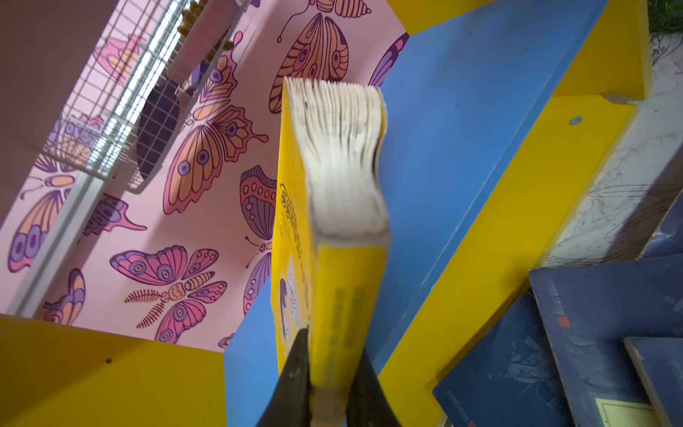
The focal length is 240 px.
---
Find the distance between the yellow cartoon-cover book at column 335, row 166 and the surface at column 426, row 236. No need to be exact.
14 cm.
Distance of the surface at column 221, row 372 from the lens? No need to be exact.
32 cm.
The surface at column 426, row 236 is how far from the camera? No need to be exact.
17 cm.
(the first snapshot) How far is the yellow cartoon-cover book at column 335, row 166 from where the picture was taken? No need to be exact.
6 cm.
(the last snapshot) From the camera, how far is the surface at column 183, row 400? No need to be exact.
26 cm.
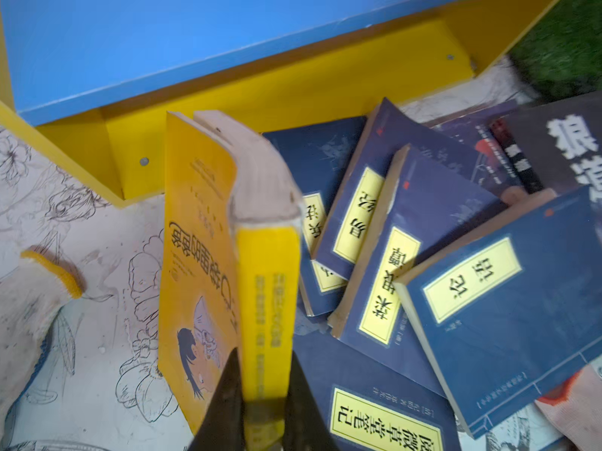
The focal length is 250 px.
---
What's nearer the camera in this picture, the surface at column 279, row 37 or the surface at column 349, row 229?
The surface at column 279, row 37.
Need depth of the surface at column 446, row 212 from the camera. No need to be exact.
26 cm.
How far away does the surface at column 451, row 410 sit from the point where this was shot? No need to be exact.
24 cm.
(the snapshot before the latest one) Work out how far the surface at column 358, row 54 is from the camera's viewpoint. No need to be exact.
49 cm.
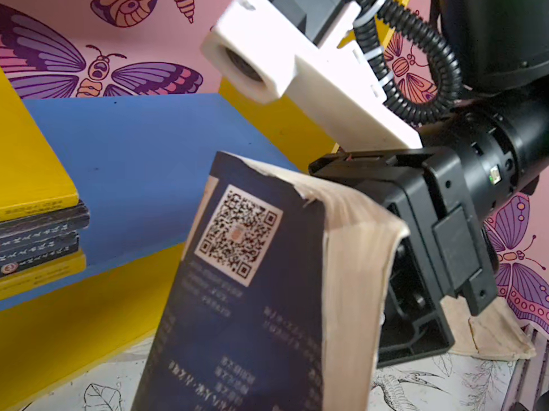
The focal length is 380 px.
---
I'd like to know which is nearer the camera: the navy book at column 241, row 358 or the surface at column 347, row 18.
The navy book at column 241, row 358.
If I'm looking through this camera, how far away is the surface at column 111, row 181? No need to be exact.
37 cm.
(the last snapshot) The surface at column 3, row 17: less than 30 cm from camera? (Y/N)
N.
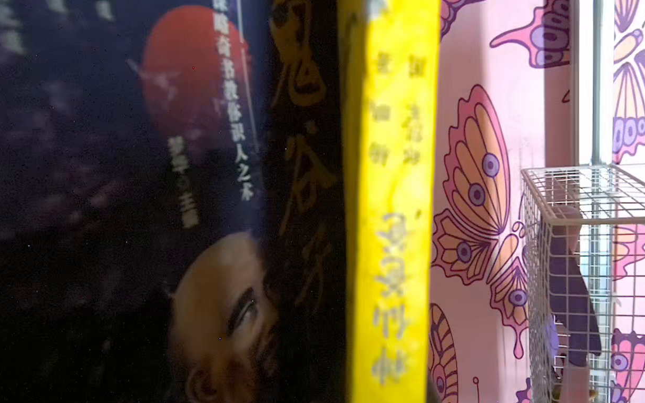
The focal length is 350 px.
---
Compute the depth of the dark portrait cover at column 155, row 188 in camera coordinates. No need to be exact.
7 cm.
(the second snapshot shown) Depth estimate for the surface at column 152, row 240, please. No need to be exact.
25 cm.
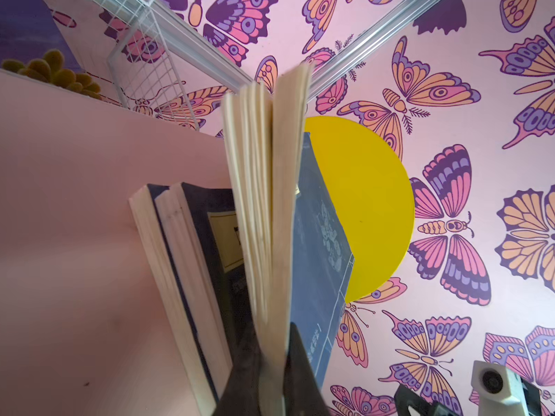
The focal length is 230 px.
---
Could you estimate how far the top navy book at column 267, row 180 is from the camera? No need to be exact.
8 cm.
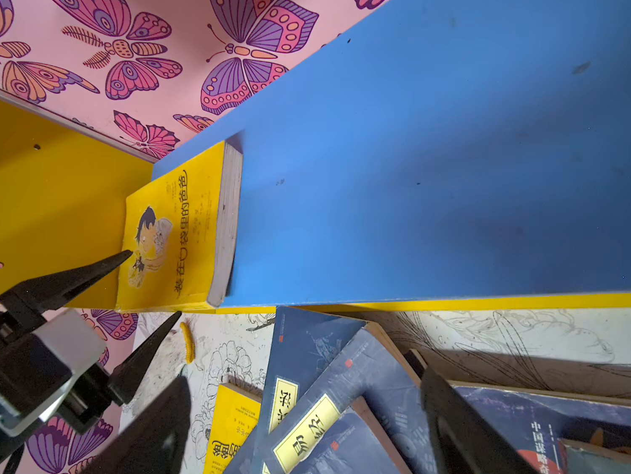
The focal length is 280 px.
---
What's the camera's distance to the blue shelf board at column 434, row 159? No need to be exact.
16 cm.
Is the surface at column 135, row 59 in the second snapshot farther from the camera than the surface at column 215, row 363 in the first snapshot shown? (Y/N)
N.
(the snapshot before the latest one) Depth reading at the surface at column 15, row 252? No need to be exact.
7 cm.
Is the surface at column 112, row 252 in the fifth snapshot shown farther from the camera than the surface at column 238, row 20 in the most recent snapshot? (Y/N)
N.
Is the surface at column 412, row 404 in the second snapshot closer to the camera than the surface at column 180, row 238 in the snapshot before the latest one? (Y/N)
N.
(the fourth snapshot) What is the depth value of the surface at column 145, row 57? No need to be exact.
6 cm.
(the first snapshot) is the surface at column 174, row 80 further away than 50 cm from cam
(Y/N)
N.
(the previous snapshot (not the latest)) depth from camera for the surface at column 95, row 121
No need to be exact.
12 cm.
